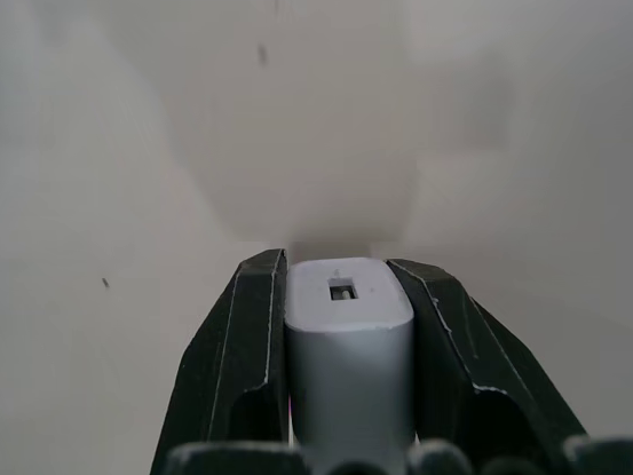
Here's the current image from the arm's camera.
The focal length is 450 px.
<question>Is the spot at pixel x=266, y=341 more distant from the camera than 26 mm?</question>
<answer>Yes</answer>
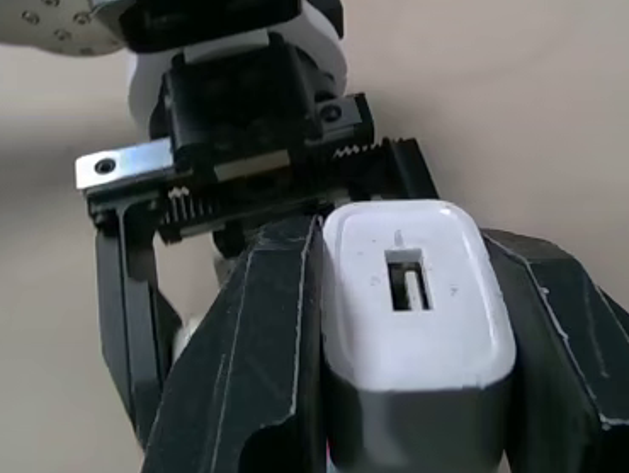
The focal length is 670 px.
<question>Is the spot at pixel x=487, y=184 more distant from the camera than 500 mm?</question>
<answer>No</answer>
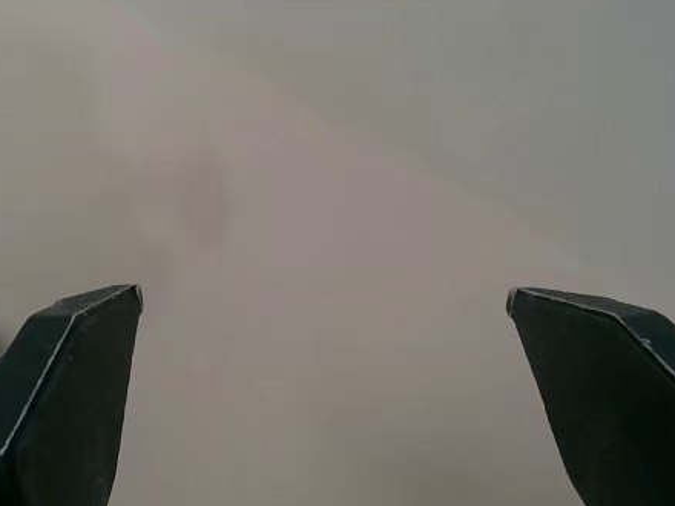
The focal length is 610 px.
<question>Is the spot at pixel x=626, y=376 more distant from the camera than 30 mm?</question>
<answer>Yes</answer>
